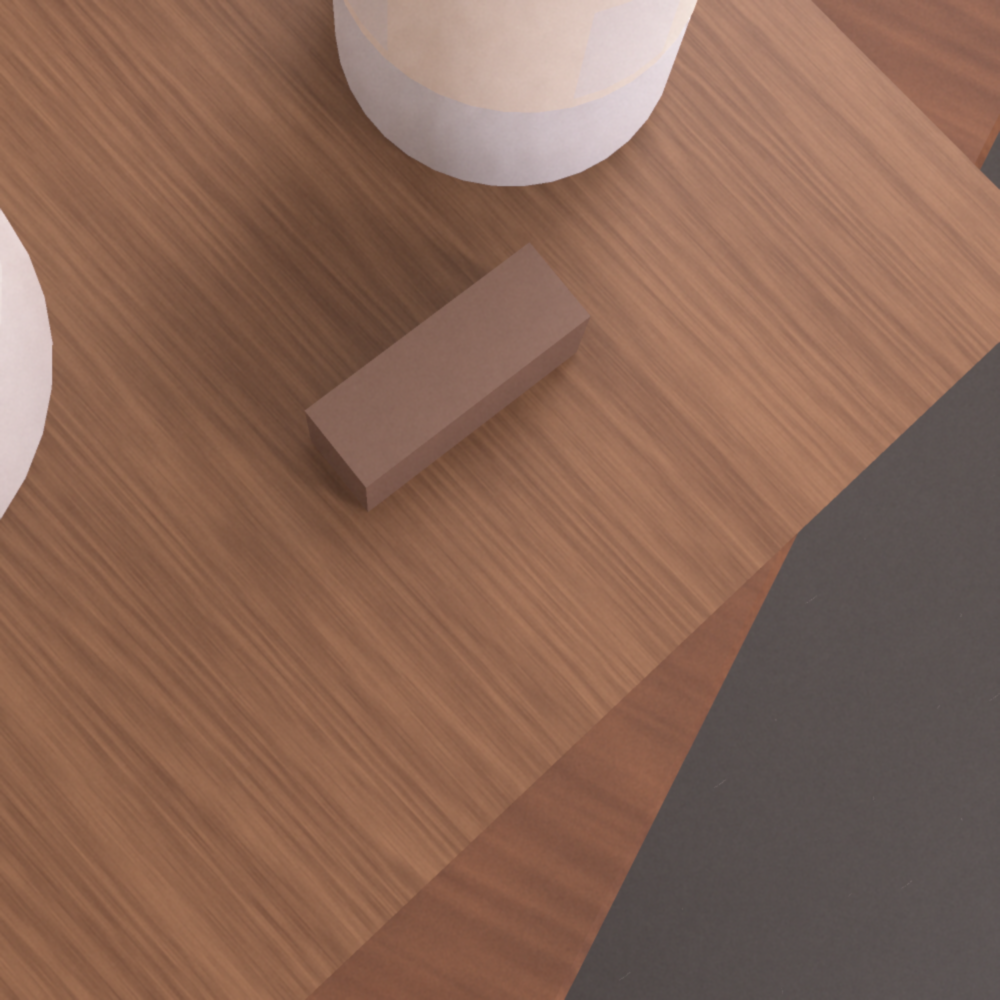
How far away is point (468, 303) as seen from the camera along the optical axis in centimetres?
34.4

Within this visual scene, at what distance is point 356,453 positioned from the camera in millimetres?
337

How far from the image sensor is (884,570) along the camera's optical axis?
1.32 m

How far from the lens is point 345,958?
1.134 feet

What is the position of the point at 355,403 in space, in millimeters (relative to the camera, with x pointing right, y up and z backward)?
(-28, 19, -339)

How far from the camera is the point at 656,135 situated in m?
0.38

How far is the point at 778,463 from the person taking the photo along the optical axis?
0.37 metres

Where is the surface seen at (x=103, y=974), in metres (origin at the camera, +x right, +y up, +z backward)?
(-0.078, -0.094, -0.342)

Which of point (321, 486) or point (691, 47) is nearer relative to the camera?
point (321, 486)

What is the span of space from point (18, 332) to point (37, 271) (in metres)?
0.04

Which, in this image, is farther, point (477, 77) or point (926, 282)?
point (926, 282)

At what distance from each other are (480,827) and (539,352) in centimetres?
9.7

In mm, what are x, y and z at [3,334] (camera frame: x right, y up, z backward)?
(-92, 31, -319)

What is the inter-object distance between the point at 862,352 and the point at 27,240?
181 millimetres

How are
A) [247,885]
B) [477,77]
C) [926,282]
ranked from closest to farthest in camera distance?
1. [477,77]
2. [247,885]
3. [926,282]

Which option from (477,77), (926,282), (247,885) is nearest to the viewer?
(477,77)

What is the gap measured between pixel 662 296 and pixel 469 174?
49 millimetres

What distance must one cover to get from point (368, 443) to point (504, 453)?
0.04 meters

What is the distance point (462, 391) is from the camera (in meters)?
0.34

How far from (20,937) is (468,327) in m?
0.15

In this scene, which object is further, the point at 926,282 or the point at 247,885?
the point at 926,282

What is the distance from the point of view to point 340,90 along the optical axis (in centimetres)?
38.0

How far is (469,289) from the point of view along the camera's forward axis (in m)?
0.34
